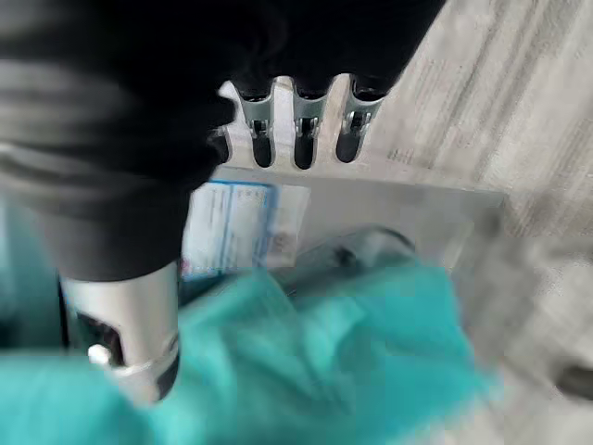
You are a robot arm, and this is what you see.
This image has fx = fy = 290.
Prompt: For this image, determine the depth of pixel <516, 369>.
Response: 524 millimeters

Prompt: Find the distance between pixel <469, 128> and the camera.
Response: 564 millimeters

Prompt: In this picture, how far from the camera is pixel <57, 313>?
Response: 166 millimeters

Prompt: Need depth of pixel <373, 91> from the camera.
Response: 104 millimeters

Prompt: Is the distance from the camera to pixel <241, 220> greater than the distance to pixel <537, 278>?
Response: No

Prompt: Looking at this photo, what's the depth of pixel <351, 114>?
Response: 129 millimeters

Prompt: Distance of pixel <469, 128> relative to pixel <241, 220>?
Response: 557 millimeters

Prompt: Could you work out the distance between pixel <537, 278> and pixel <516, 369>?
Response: 169 millimeters

